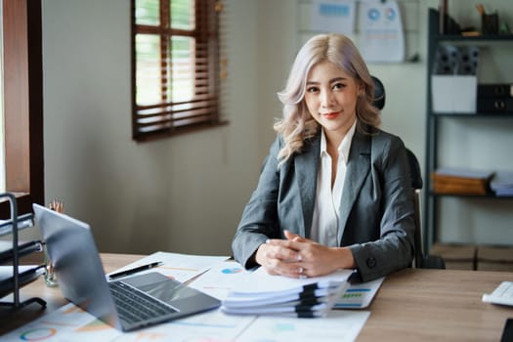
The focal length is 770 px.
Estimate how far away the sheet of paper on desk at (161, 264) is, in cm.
216.2
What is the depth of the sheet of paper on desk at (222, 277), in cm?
200.1
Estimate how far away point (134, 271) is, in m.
2.070
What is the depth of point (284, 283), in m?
1.821
